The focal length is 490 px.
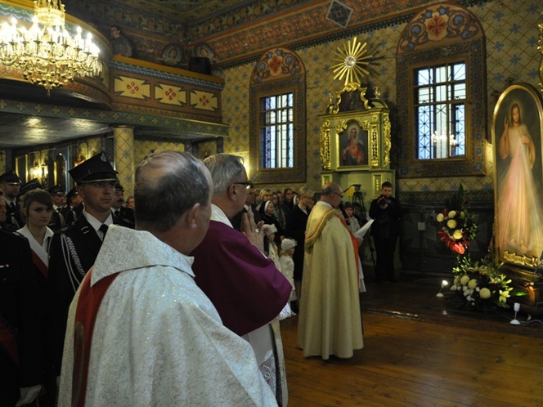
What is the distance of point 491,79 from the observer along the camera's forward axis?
29.6 ft

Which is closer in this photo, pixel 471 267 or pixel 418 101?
pixel 471 267

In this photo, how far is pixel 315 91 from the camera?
38.3 ft

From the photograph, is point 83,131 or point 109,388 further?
point 83,131

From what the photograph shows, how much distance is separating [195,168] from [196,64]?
13.0 metres

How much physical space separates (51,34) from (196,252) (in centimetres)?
647

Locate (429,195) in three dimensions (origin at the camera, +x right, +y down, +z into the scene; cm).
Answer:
(316, -15, 974)

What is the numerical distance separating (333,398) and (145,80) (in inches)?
394

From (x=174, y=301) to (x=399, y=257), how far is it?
373 inches

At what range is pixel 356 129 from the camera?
34.6ft

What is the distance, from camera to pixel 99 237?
8.60 feet

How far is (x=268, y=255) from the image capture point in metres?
4.06

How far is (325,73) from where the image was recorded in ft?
37.7

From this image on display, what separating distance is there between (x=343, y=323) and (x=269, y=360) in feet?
9.09

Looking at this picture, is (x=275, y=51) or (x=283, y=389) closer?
(x=283, y=389)

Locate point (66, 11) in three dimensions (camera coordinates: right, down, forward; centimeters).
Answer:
(-507, -477, 1219)

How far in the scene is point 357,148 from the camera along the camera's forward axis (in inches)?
415

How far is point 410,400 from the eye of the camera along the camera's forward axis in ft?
12.5

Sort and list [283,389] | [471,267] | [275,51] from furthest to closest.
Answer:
[275,51] > [471,267] > [283,389]

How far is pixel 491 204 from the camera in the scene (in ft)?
29.4

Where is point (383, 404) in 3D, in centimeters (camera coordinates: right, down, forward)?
(85, 154, 373)

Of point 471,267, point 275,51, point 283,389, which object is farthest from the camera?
point 275,51

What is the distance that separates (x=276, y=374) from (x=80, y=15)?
1272cm
